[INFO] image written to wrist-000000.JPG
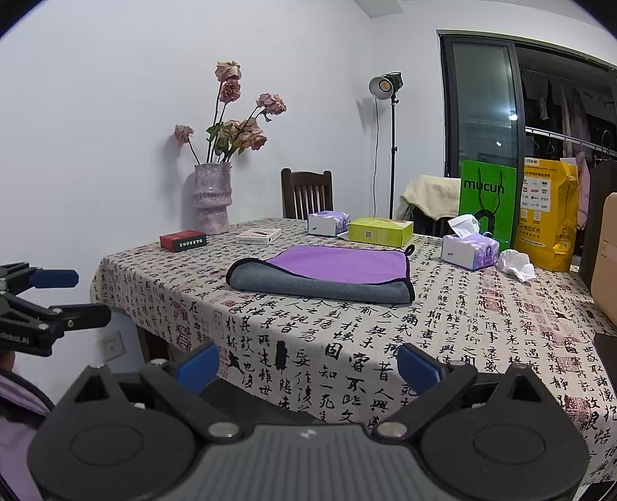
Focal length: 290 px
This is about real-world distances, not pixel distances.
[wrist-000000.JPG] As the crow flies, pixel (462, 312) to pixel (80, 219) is 37.2 inches.
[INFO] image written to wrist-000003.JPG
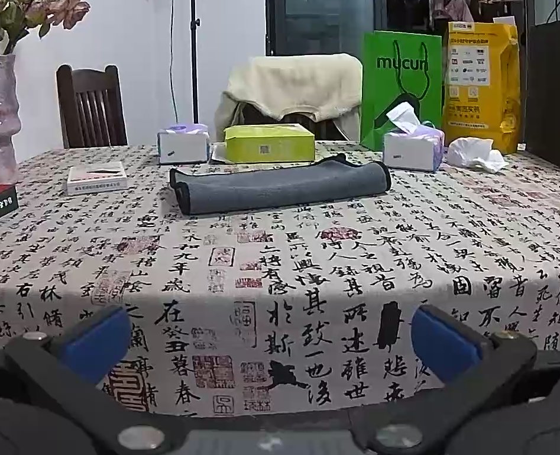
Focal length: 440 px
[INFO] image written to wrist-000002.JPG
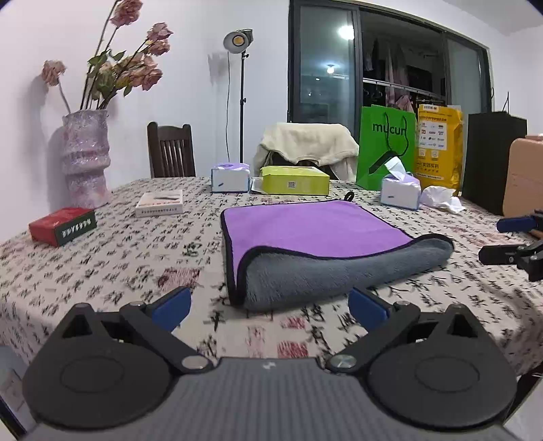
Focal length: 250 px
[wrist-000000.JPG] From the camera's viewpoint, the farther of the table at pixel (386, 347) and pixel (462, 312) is pixel (462, 312).
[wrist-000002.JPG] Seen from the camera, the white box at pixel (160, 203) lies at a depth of 18.6 inches.
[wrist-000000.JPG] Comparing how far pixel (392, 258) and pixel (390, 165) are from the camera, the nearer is pixel (392, 258).
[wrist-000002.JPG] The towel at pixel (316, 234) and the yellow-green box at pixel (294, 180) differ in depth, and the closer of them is the towel.
